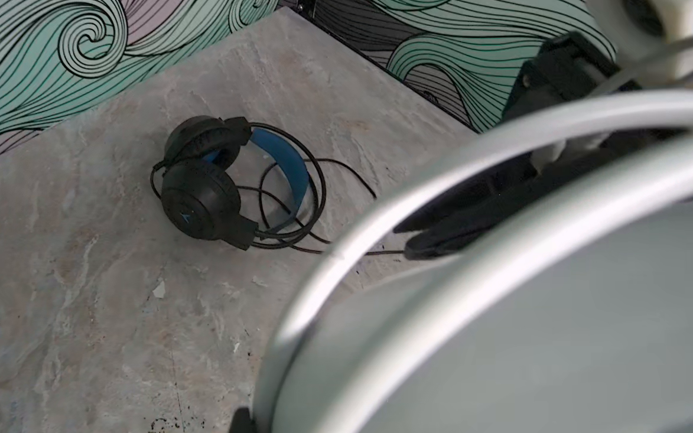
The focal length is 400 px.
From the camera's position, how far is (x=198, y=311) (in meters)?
0.453

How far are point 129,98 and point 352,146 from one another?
0.375 meters

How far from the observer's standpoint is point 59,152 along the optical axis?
1.655 feet

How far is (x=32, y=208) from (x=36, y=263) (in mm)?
81

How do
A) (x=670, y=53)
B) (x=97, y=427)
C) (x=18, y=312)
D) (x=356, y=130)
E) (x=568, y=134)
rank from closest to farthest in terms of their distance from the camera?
(x=568, y=134) < (x=670, y=53) < (x=97, y=427) < (x=18, y=312) < (x=356, y=130)

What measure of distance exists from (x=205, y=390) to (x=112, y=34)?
0.505 m

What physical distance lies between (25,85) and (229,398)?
0.488m

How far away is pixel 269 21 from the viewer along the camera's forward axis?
784 mm

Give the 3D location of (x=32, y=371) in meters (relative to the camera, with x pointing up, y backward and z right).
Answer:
(-0.156, -0.368, -0.332)

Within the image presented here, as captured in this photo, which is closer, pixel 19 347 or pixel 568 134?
pixel 568 134

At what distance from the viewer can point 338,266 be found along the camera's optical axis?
0.079 metres

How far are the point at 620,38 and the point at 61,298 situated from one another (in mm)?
517

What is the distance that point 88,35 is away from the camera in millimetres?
514

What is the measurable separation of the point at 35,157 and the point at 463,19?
2.375 ft

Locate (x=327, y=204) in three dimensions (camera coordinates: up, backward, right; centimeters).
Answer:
(1.7, -58.8, -3.3)

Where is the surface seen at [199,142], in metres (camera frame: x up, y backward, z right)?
(0.085, -0.466, -0.184)

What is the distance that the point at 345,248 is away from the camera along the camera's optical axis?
0.079 metres

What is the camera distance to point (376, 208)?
80 mm

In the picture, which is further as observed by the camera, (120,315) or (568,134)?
(120,315)

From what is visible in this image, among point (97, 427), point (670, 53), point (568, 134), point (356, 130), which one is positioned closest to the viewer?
point (568, 134)

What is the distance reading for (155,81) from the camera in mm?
622

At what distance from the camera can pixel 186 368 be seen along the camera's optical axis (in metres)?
0.418

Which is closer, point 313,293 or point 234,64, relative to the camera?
point 313,293
